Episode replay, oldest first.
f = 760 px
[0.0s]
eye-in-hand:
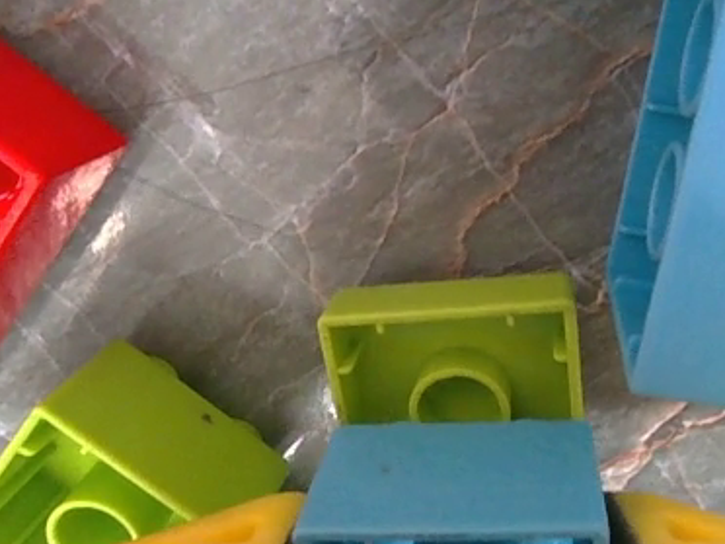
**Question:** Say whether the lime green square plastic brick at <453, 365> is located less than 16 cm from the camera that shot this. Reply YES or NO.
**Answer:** YES.

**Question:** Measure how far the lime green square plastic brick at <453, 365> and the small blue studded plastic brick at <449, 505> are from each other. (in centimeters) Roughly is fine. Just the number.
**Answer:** 2

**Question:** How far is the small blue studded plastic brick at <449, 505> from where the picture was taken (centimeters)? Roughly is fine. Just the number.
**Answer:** 8

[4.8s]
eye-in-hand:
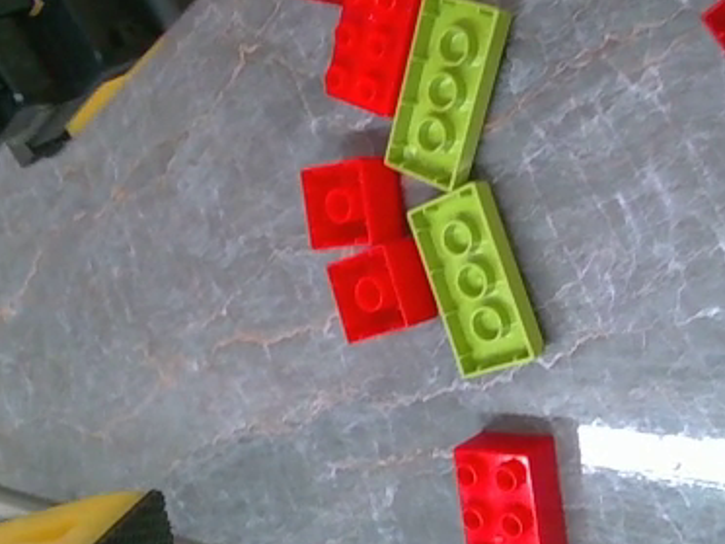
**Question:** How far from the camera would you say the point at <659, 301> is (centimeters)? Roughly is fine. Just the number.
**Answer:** 23

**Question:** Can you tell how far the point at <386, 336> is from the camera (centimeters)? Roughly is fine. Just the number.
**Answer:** 31

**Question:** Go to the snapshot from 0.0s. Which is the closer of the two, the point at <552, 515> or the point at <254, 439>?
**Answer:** point at <552, 515>

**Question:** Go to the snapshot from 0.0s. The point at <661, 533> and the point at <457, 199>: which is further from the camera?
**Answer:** point at <457, 199>

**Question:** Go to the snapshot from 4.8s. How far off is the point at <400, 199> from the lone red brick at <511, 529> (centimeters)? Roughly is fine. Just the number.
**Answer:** 13

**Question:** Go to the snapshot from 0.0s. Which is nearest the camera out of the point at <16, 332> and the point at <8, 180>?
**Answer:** point at <8, 180>

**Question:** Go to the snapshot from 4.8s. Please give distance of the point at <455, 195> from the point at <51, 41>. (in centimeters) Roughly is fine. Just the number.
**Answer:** 13

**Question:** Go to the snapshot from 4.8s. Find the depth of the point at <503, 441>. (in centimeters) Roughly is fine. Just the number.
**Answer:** 27

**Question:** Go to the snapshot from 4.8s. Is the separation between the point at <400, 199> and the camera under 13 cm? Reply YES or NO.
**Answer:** NO.

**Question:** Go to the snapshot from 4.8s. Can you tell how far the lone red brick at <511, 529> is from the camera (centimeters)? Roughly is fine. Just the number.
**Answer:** 26

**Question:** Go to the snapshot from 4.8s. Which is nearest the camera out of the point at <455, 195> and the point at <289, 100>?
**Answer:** point at <455, 195>

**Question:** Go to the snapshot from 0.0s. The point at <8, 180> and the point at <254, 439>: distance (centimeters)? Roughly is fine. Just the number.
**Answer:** 5

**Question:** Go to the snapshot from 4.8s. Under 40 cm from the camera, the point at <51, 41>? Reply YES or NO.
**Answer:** YES.

